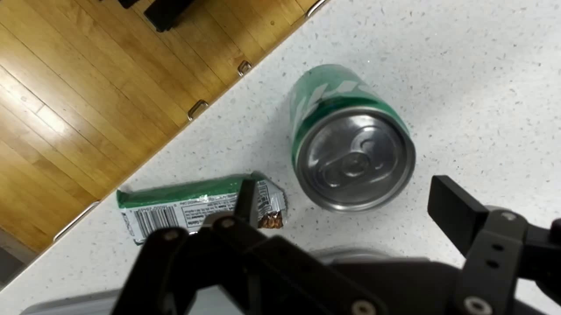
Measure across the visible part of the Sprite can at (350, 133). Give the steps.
Actual size: about 5.3 cm
Edge pixels: (300, 184), (383, 101)
Apparent size = sqrt((383 - 300)^2 + (184 - 101)^2) = 117 px
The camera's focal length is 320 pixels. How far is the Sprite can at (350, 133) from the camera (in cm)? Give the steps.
Distance from the camera = focal length * actual size / apparent size = 320 * 5.3 / 117 = 14.5 cm
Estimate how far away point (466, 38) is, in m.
0.223
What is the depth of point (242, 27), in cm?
101.7
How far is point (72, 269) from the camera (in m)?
0.301
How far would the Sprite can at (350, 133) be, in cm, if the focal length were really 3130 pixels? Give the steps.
Distance from the camera = focal length * actual size / apparent size = 3130 * 5.3 / 117 = 141.8 cm
